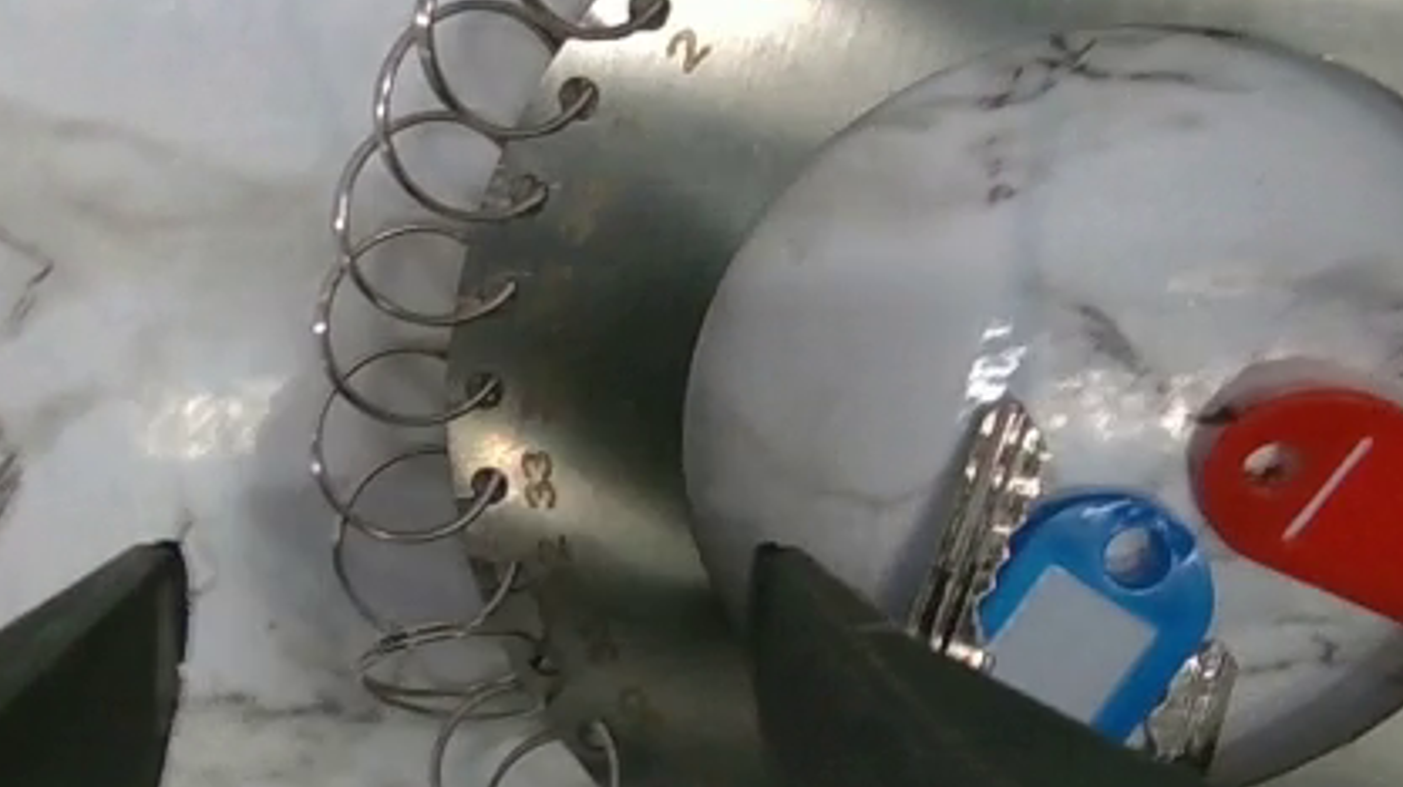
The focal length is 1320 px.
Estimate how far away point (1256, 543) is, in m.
0.14
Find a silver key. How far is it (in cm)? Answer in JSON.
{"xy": [1000, 469], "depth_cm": 14.5}
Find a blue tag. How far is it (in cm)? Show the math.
Pixel: (1098, 610)
Opposite edges: (1011, 556), (1193, 651)
Span in pixels = √((1193 - 1011)² + (651 - 556)²) = 205 px
True span ≈ 2.2 cm
Distance = focal length · true span / span in pixels = 1320 · 2.2 / 205 = 14.2 cm
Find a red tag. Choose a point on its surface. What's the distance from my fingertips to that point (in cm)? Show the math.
Where the fingertips would meet: at (463, 582), depth ≈ 14.9 cm
Red tag: at (1360, 499), depth ≈ 13.7 cm
Ahead = object depth - fingertip depth = 13.7 - 14.9 = -1.2 cm
Right of the fingertips ≈ 9.4 cm
Down from the fingertips ≈ -1.0 cm
Total distance = √(ahead² + right² + down²) = √((-1.2)² + 9.4² + (-1.0)²) = 9.5 cm
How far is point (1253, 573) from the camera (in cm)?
14.5
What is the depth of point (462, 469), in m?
0.15
